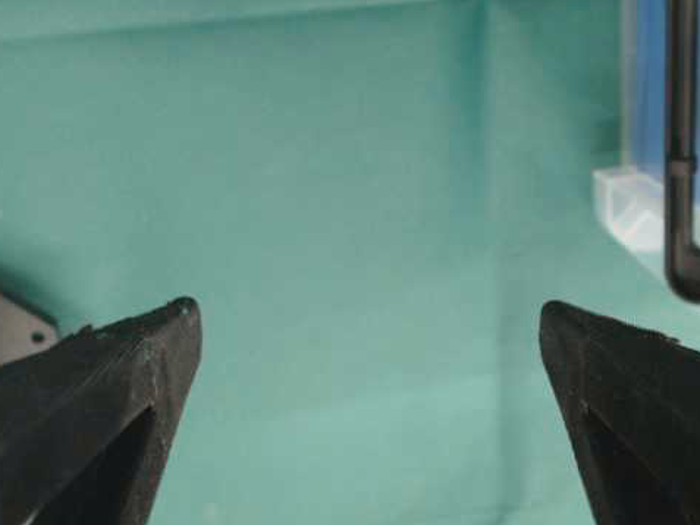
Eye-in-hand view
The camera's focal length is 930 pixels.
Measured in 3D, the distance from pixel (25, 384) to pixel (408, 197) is 11 inches.
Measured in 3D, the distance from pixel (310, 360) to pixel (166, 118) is 5 inches.
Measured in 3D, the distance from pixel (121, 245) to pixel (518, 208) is 7 inches.
